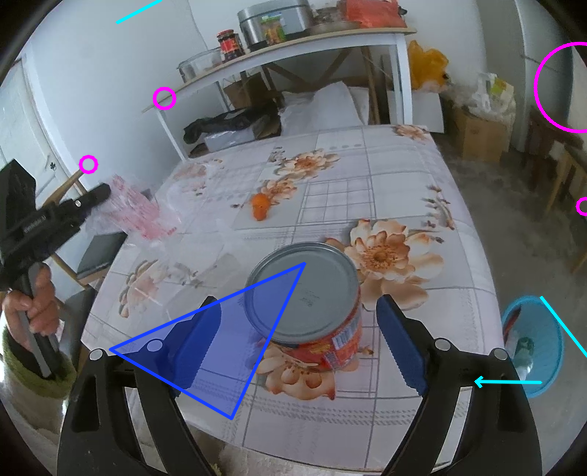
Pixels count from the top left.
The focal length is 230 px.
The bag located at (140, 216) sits 0.181 meters from the camera.
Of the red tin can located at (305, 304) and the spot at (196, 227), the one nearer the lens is the red tin can located at (305, 304).
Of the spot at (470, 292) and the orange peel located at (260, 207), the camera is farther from the orange peel located at (260, 207).
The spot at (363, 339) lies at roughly 0.173 meters from the camera.
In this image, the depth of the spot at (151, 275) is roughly 0.299 meters.
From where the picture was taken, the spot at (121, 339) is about 0.225 meters away.
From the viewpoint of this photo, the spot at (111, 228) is 0.170 meters away.
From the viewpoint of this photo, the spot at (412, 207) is 0.255 meters away.
